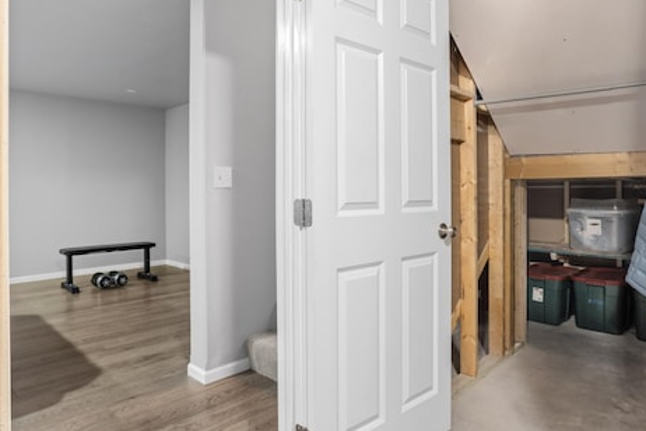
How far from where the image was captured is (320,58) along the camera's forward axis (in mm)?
1506

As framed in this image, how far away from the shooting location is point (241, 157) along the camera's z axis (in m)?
2.76

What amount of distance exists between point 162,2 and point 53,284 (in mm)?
3882

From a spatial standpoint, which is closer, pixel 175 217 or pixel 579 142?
pixel 579 142

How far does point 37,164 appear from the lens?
576 centimetres

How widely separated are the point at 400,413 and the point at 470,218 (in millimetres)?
1283

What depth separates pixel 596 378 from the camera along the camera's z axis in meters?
2.68

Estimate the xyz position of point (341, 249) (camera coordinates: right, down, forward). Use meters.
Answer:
(0.06, 0.12, 1.57)

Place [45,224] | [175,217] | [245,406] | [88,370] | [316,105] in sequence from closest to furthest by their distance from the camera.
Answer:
[316,105]
[245,406]
[88,370]
[45,224]
[175,217]

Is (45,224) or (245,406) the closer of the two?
(245,406)

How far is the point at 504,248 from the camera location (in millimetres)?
3034

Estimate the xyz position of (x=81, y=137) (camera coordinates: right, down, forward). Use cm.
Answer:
(-336, -108, 615)

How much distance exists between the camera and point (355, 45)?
163 cm

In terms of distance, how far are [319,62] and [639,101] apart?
6.19ft

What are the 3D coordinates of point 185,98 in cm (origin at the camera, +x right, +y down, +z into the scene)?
(-197, -166, 634)

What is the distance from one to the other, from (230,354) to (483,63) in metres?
2.23

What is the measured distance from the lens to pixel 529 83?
254 cm

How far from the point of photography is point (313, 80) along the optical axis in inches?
58.7

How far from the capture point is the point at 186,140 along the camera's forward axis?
671 centimetres

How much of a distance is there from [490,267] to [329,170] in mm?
1916

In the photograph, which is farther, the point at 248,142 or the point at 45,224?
the point at 45,224

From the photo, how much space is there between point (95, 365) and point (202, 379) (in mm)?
761

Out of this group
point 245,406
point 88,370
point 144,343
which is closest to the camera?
point 245,406
